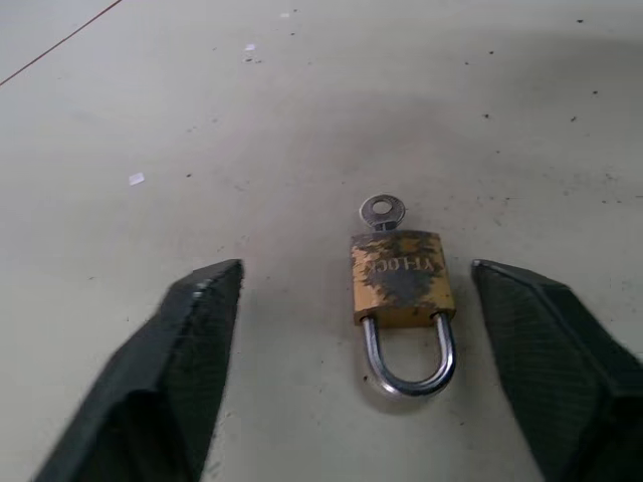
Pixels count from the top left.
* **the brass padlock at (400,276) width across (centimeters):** 2.2
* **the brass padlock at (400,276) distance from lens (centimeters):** 9.4
